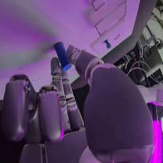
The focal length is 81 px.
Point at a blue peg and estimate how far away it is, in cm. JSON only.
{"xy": [62, 56], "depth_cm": 11.6}
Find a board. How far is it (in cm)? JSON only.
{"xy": [22, 23], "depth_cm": 6.8}
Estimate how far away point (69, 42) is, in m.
0.152
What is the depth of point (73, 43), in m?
0.162
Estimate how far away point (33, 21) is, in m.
0.076
